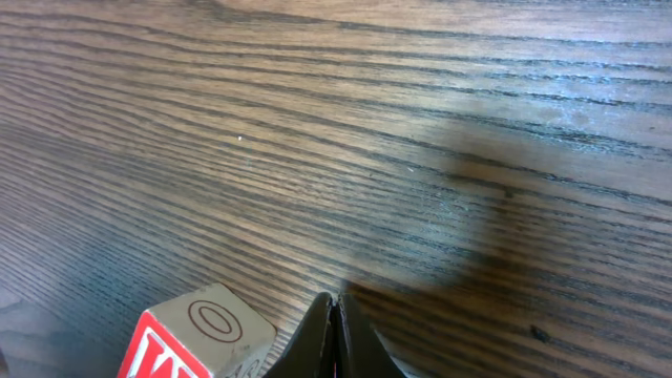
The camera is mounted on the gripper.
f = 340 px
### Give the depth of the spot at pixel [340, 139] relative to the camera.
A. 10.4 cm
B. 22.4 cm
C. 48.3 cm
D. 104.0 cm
A. 10.4 cm

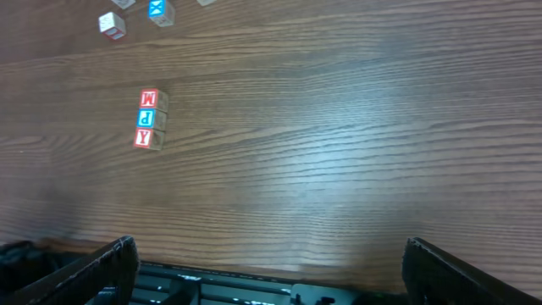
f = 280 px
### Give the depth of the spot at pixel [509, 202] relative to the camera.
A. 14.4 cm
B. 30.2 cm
B. 30.2 cm

